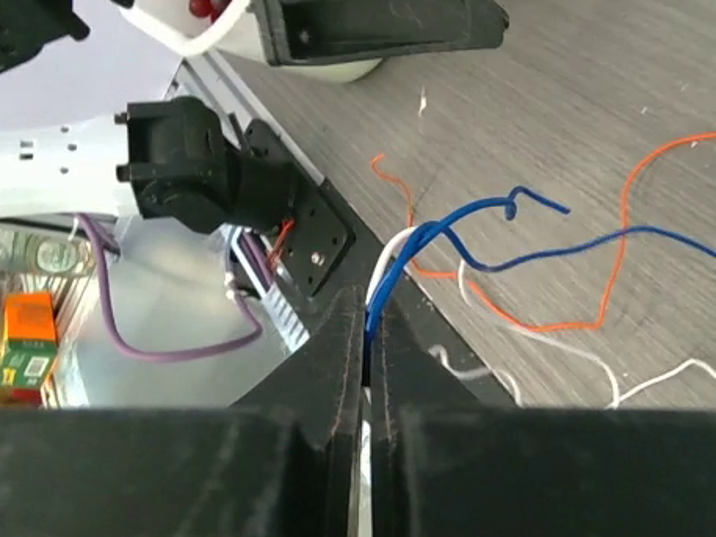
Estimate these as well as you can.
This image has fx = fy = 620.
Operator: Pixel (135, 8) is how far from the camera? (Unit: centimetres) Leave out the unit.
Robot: 49.6
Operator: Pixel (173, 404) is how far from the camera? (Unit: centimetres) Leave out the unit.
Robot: 65.0
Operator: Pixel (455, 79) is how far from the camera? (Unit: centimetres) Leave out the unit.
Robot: 42.4
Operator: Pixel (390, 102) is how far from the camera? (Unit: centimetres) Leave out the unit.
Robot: 47.0
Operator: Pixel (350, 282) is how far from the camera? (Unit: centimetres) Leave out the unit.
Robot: 47.6
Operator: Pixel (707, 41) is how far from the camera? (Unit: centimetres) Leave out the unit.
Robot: 30.3
